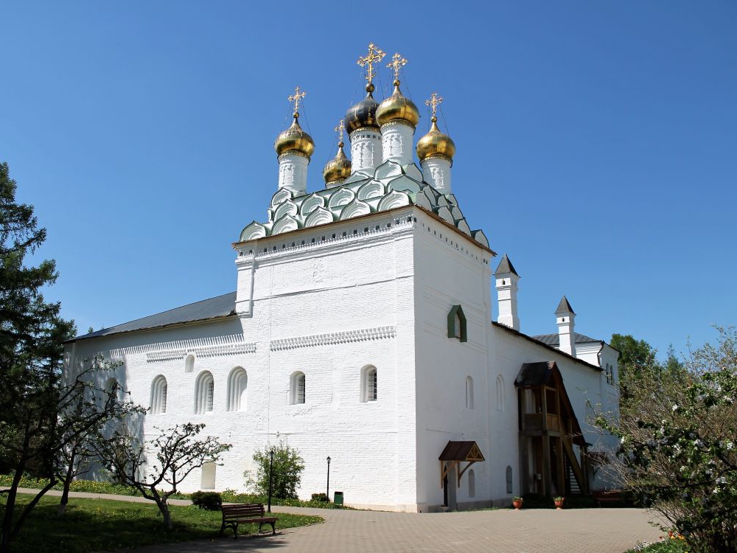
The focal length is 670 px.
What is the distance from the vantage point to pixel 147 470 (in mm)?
22173

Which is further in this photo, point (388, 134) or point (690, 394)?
point (388, 134)

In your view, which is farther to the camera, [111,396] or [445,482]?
[445,482]

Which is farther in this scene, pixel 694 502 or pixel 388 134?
pixel 388 134

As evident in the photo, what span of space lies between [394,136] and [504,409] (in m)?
9.77

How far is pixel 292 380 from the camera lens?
20.0 metres

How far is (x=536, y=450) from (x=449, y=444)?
290 inches

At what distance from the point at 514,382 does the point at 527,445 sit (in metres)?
2.20

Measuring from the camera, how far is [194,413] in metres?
21.8

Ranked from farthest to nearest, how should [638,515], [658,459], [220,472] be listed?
[220,472], [638,515], [658,459]

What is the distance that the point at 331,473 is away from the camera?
1836 cm

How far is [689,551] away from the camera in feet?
29.4

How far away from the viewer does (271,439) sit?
19.7 meters

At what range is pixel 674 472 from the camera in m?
8.48

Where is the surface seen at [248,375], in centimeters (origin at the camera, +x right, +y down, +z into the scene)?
(-377, 310, 2078)

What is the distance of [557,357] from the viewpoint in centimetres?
2799

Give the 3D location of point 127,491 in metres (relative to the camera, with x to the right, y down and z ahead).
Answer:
(-7.21, 6.43, 19.80)

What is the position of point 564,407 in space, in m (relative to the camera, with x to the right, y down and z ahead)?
(7.11, 4.76, 24.38)

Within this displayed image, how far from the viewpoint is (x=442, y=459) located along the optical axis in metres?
17.9

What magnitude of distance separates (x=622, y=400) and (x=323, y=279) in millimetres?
9404

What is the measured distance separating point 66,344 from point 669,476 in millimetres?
23989

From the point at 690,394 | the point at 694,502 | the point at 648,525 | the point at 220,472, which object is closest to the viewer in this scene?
the point at 690,394

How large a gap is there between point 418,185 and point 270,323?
6329 millimetres
